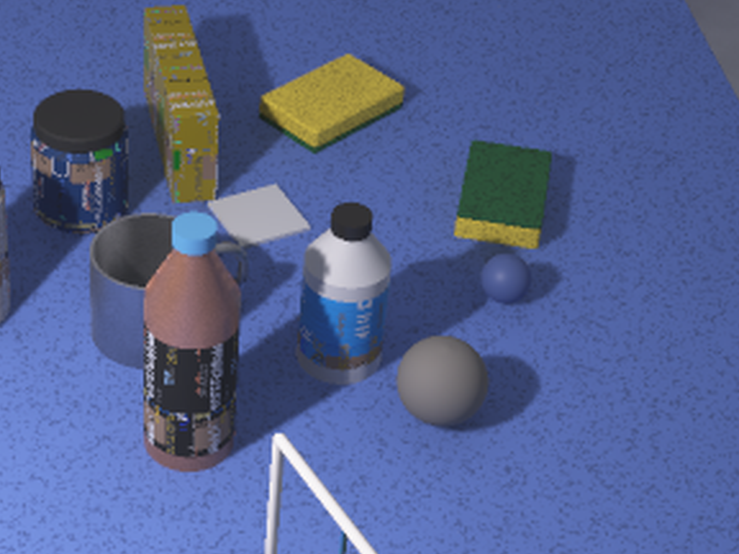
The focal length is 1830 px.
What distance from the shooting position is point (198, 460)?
1.302m

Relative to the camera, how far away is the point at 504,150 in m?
1.597

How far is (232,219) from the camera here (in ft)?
5.020

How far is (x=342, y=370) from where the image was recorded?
54.47 inches

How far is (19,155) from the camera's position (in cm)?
158.2

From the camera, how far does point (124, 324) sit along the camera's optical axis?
4.463ft

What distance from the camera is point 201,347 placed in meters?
1.233

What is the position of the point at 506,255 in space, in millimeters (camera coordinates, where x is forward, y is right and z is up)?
(1467, 108, 17)

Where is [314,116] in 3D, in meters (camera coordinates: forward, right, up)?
(1.619, -0.048, 0.141)

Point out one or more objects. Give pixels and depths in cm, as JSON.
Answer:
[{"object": "tile", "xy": [257, 216], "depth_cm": 153.6}, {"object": "box", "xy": [180, 103], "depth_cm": 150.3}]

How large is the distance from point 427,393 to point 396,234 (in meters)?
0.245

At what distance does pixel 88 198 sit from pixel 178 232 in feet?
0.971

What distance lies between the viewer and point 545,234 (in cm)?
155.5
